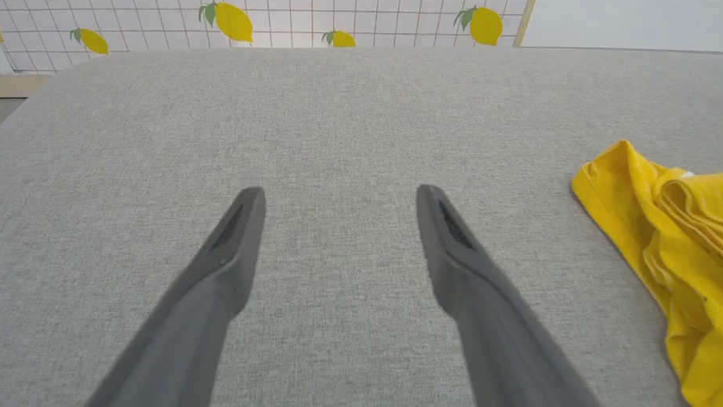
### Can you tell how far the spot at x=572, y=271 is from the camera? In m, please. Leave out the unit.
0.211

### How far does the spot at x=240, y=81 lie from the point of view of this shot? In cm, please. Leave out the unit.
33.5

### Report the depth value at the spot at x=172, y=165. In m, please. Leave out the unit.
0.250

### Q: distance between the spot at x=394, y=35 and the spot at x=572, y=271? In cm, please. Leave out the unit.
80.7

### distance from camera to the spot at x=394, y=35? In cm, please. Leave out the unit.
89.1

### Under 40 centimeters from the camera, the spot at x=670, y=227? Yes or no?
Yes

